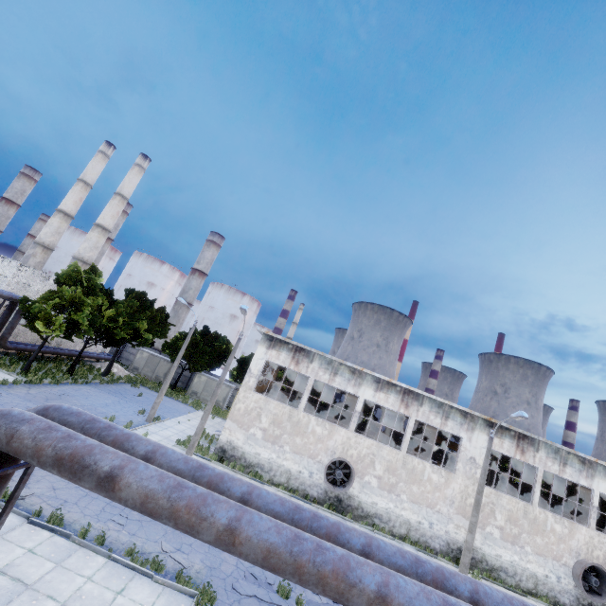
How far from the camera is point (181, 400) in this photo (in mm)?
36938

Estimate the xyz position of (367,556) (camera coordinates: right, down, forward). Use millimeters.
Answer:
(1080, 4219, 5047)

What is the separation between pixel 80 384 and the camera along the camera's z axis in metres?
27.4

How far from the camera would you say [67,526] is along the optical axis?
10.4 m

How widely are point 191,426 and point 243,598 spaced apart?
1970 centimetres

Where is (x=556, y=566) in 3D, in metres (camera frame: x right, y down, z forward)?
(17.37, 18.09, 20.78)

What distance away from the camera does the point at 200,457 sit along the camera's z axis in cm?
2141

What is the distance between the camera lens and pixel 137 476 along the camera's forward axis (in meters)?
4.42

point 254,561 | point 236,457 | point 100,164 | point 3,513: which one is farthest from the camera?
point 100,164

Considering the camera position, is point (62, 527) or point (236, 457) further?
point (236, 457)

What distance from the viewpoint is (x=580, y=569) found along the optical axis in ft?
66.6

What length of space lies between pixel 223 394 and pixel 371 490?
83.2 ft

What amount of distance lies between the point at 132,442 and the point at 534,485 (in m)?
28.2

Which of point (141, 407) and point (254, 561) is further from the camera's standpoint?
point (141, 407)

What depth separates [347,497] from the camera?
2161 cm

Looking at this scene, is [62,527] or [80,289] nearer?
[62,527]

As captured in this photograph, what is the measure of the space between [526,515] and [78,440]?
2878 cm

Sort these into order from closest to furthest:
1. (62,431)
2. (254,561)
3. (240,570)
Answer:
(254,561), (62,431), (240,570)

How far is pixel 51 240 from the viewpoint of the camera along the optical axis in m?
48.3

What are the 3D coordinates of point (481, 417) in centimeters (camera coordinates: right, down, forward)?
(1337, 855, 2270)

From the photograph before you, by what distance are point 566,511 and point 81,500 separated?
162 feet

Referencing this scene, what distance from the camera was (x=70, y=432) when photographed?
186 inches

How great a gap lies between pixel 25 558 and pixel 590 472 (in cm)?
3253
